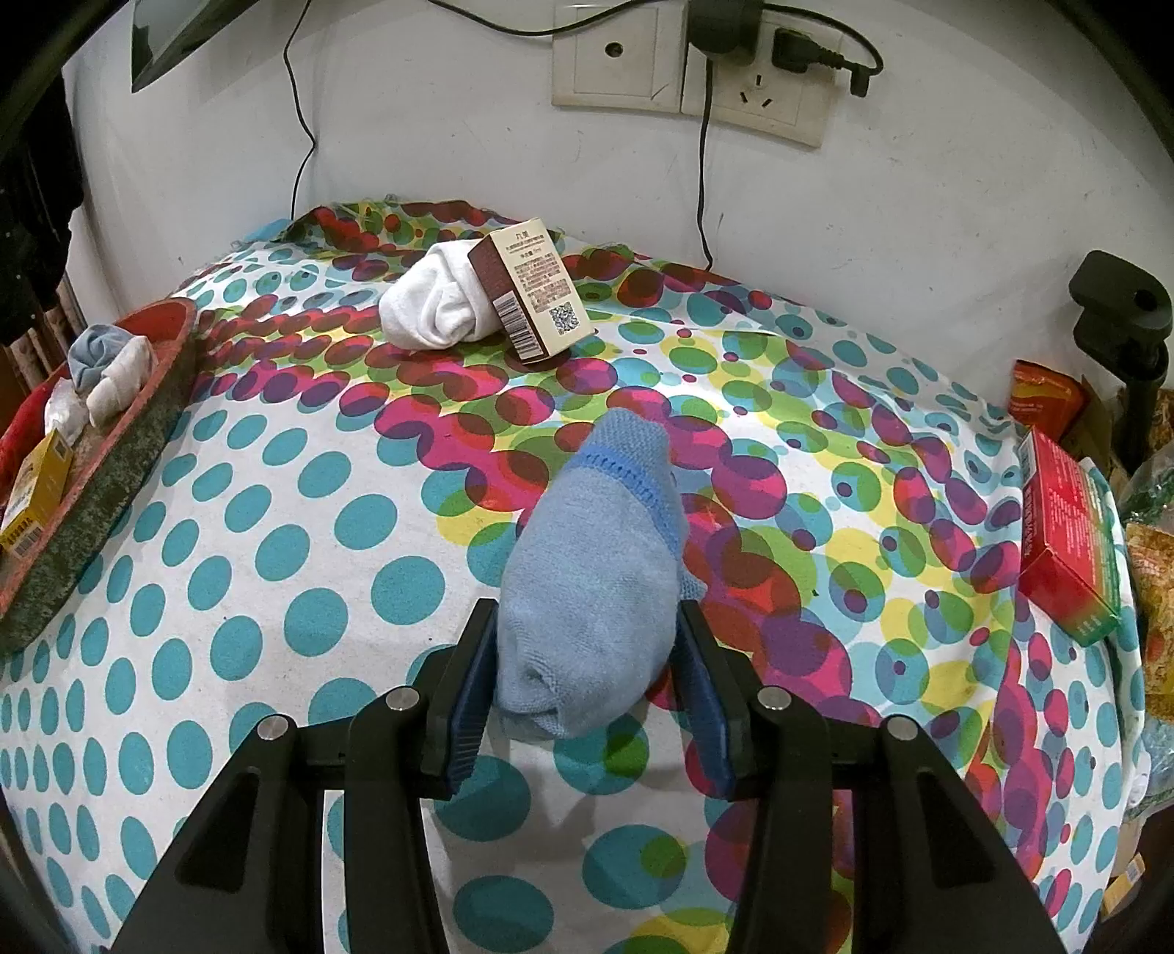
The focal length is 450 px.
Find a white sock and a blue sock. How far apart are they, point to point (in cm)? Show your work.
White sock: pixel (434, 301), depth ≈ 18.9 cm
Blue sock: pixel (595, 580), depth ≈ 7.9 cm
Gap across the image ≈ 13.0 cm
Depth gap = 18.9 - 7.9 = 11.0 cm
Straight-line distance = √(gap across the image² + depth gap²) = √(13.0² + 11.0²) = 17.0 cm
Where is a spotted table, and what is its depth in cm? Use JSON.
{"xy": [294, 529], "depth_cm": 14.2}
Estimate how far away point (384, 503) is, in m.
0.152
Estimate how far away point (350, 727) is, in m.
0.065
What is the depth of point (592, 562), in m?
0.081
